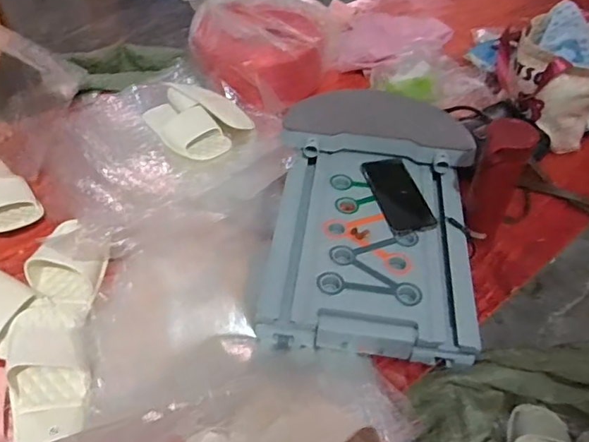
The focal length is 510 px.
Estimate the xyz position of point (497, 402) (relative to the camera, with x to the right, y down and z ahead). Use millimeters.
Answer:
(421, 375, 1066)

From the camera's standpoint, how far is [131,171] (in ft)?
3.11

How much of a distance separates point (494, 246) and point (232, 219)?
1.501ft

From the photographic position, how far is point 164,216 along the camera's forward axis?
2.465 ft

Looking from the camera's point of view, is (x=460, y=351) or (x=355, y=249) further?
(x=355, y=249)

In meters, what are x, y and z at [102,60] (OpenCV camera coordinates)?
(-0.583, -0.488, 1.521)

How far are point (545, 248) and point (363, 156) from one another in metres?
0.37

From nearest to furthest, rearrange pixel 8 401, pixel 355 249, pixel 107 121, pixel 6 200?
pixel 8 401 → pixel 355 249 → pixel 6 200 → pixel 107 121

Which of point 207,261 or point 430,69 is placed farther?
point 430,69

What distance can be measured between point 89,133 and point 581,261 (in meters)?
1.58

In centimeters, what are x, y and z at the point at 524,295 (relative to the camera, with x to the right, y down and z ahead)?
(69.2, 22.4, 154.3)

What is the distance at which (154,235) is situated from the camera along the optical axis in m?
0.73

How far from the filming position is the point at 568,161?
3.580ft

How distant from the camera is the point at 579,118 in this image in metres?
1.06

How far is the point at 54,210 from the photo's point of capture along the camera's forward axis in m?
0.90

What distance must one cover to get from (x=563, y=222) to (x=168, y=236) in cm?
75.4

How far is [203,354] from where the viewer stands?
70.2 centimetres

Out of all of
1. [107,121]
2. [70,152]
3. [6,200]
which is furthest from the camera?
[107,121]

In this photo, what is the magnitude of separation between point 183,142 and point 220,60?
0.24 meters

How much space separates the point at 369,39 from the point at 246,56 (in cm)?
44.8

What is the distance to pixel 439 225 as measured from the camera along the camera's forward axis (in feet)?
2.78

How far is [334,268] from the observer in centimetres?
76.4

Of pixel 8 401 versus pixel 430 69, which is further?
pixel 430 69
